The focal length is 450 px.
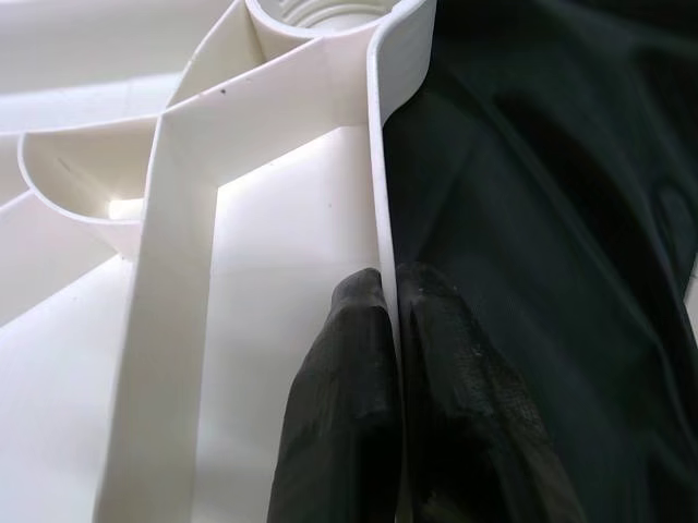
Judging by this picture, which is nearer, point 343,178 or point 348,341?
point 348,341

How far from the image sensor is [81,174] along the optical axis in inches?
5.55

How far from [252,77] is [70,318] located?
0.338ft

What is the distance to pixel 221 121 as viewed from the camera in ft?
0.453

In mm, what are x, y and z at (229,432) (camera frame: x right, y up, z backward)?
(-33, -47, -124)

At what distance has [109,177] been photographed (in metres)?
0.142

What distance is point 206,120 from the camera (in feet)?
0.451

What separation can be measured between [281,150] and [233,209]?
0.026 metres

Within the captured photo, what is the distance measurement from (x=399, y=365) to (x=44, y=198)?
12.8 centimetres

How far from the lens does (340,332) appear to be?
2.67 inches

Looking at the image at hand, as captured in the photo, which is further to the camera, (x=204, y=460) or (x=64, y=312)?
(x=64, y=312)

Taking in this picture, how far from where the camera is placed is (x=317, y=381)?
64 mm

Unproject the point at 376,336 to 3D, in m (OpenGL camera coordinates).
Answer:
(0.004, -0.011, -0.066)

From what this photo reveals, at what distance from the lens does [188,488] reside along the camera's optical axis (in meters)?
0.117

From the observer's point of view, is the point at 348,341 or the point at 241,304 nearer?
the point at 348,341

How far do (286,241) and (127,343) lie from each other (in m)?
0.058

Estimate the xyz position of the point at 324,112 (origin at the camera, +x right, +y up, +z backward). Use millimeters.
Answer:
(-7, 47, -140)

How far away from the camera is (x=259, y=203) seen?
152 mm

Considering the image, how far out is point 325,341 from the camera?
2.70 inches

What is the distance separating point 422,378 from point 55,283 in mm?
149

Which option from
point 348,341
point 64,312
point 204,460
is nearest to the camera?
point 348,341

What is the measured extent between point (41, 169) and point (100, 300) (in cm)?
4.5

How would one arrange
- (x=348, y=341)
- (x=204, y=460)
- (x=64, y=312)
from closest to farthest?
(x=348, y=341), (x=204, y=460), (x=64, y=312)
